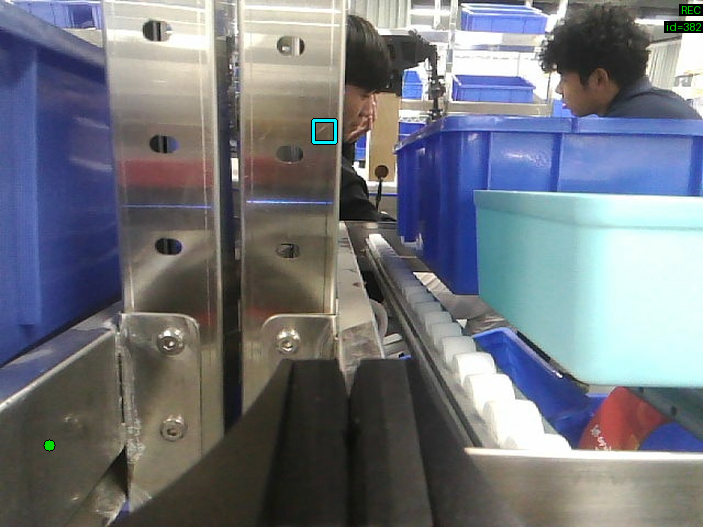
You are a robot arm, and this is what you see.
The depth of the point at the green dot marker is 0.236 m.
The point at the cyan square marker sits 0.253 m from the camera.
